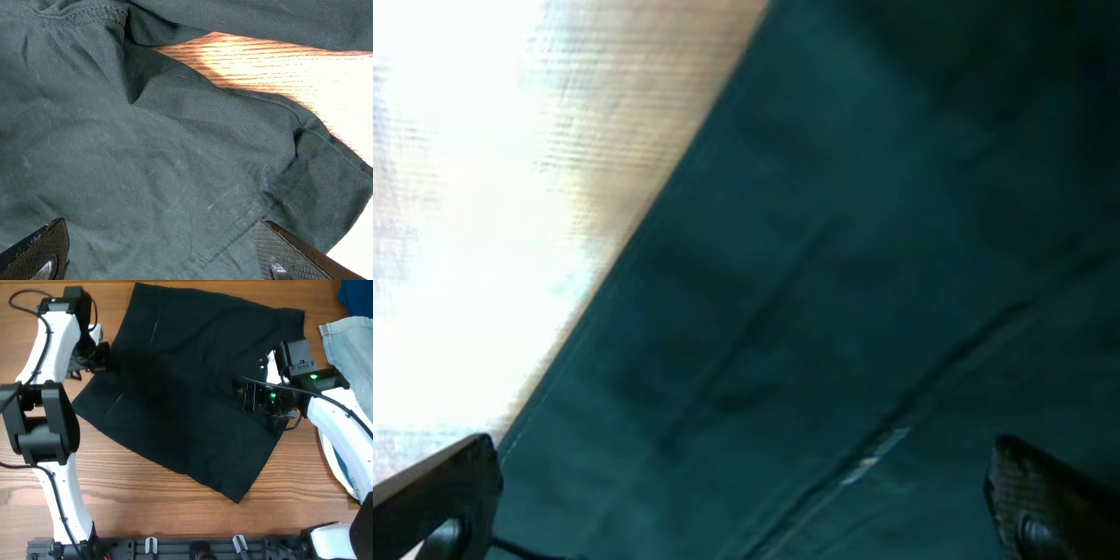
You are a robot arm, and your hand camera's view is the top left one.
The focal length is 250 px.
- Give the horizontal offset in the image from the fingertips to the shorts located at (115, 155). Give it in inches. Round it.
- Left by 2 in
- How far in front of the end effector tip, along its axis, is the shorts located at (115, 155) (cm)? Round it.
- Approximately 12 cm
